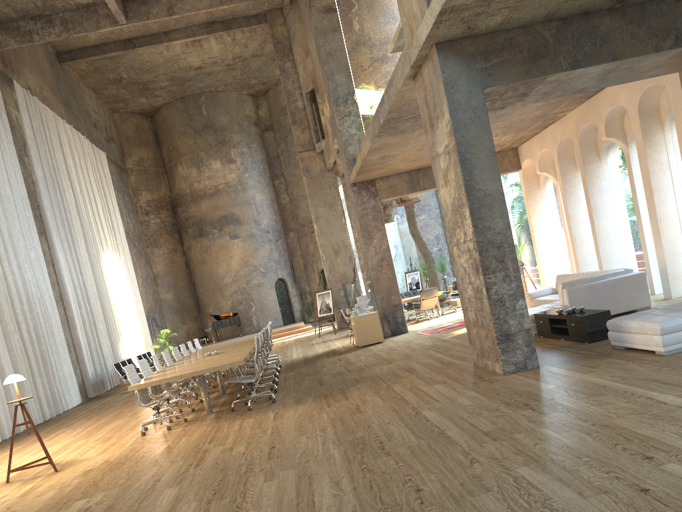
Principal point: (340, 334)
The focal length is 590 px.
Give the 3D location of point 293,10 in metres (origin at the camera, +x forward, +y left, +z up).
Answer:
(20.05, 1.63, 11.12)

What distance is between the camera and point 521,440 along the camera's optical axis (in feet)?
14.4

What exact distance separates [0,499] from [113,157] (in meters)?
21.6

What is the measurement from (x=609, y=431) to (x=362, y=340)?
9.48m

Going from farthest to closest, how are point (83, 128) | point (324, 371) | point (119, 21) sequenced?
point (83, 128), point (119, 21), point (324, 371)

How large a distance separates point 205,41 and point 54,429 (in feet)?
54.3

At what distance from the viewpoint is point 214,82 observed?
25.8 m

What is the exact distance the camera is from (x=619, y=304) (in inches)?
368

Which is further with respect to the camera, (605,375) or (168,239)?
(168,239)

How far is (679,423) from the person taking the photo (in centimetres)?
401

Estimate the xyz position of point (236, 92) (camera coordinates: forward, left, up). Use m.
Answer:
(27.47, 4.92, 11.39)

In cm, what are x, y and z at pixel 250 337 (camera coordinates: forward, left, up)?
(1434, 221, -6)

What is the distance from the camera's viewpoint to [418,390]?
7.14m

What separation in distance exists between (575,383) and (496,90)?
3528 millimetres

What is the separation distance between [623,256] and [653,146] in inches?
106

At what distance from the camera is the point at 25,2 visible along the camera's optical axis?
13323mm

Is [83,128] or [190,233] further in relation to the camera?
[190,233]

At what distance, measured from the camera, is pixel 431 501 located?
143 inches

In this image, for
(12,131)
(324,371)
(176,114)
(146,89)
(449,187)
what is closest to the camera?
(449,187)

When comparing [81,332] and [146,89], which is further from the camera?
[146,89]

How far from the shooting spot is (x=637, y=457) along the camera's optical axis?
3.58 m

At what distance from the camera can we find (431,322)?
1593 cm

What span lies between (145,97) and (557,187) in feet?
64.0
